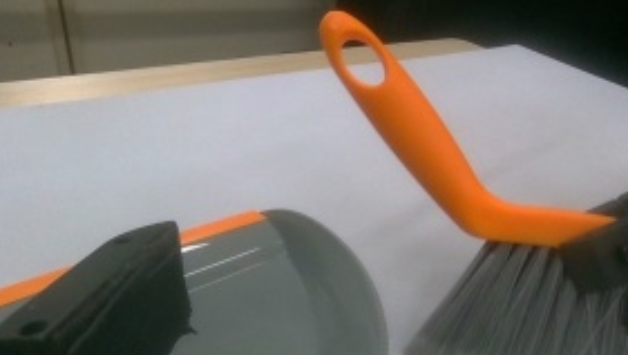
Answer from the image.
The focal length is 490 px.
Quick sanity check: point 452,264 more than 510 millimeters out from the camera? no
Hey, which is nearer the camera, point 407,306 or point 512,101? point 407,306
What's farther from the viewpoint: point 305,333 or point 258,45? point 258,45
Camera-wise, point 119,199 or point 316,141, which is closer? point 119,199
Compute the norm of the vector from point 316,141 to point 452,264. No need to be exact. 146 millimeters
How far would I have to move to get from point 407,306 to point 305,333 in a straight line? No need to be exact. 56 millimeters
